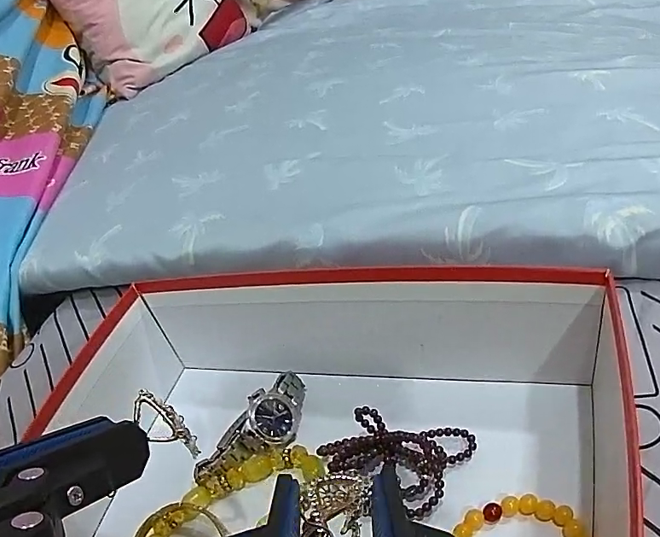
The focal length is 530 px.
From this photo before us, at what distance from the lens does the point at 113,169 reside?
50.2 cm

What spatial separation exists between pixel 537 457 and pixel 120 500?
0.644 ft

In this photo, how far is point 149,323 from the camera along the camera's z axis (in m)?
0.27

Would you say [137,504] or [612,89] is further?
[612,89]

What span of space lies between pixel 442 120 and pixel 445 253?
0.532 feet

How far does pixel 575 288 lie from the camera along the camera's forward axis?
0.619 ft

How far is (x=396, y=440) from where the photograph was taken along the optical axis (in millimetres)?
207

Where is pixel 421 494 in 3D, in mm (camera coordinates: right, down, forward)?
(36, 87, 191)

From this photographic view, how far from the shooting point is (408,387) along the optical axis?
9.49 inches

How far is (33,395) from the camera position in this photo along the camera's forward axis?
312mm

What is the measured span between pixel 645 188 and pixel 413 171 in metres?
0.15

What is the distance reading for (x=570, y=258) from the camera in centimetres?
25.7

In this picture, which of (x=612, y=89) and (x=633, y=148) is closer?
(x=633, y=148)

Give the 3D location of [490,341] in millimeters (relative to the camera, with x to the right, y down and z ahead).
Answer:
(69, 30, 217)

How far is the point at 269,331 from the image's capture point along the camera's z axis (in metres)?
0.25

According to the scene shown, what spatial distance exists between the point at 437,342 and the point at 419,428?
38mm

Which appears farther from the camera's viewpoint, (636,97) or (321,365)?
(636,97)
